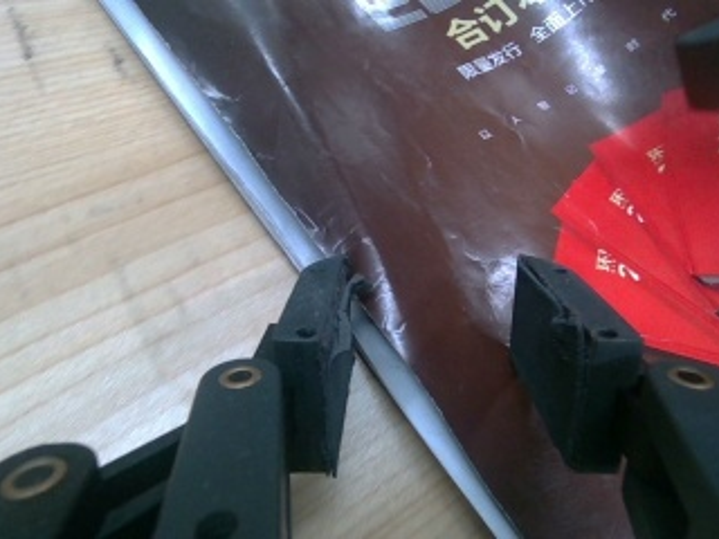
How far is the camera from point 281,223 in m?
0.110

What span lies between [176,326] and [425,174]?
2.77 inches

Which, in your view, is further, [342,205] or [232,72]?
[232,72]

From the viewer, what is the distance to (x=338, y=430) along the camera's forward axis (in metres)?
0.081

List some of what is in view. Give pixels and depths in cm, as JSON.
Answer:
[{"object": "cover", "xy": [423, 203], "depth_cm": 11.7}]

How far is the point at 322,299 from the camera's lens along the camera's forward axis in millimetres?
83

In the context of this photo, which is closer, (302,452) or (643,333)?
(302,452)

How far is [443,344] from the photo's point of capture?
9.8cm

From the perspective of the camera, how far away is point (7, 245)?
0.377ft

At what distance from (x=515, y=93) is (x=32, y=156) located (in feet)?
0.450

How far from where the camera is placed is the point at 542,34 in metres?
0.164

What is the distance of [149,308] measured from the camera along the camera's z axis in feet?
0.368

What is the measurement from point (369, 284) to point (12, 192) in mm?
91

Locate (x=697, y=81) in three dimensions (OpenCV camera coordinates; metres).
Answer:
(0.088, -0.049, 0.122)

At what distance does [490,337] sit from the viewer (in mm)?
99

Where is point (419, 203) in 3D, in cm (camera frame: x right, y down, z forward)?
(1.4, -1.6, 11.7)

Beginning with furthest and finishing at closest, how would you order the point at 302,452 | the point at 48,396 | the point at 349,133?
1. the point at 349,133
2. the point at 48,396
3. the point at 302,452

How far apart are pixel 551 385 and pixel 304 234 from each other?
5.9 centimetres
